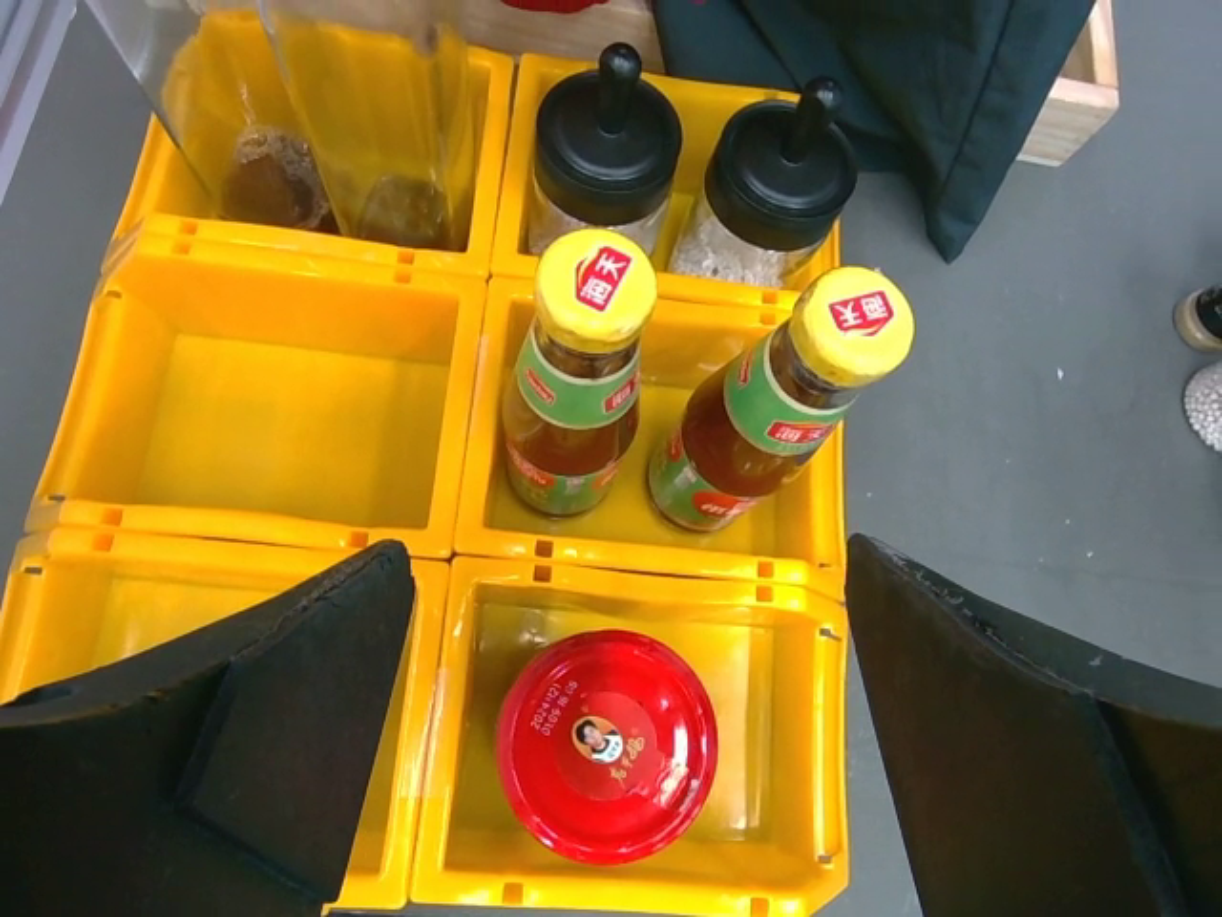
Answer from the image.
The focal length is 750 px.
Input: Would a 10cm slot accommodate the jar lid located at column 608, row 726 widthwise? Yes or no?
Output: Yes.
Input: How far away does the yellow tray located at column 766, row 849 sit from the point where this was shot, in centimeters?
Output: 33.1
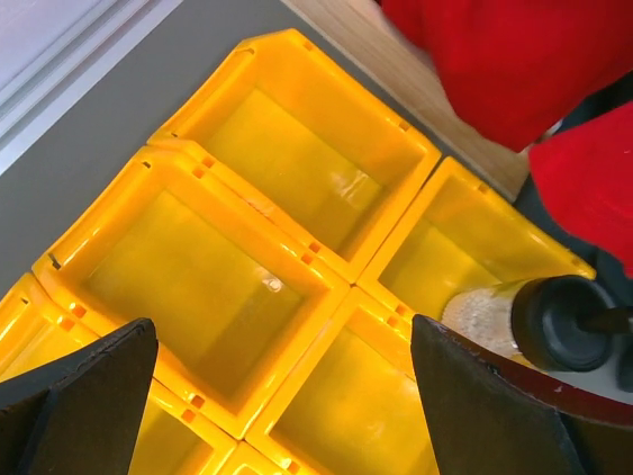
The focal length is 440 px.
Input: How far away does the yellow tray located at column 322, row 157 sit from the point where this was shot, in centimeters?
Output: 37.7
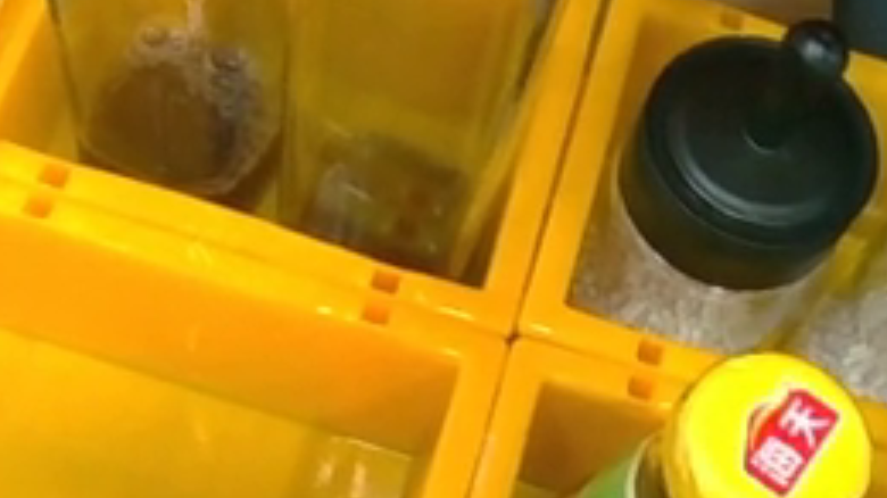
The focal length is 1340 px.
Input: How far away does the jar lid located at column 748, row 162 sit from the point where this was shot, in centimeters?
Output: 32.6
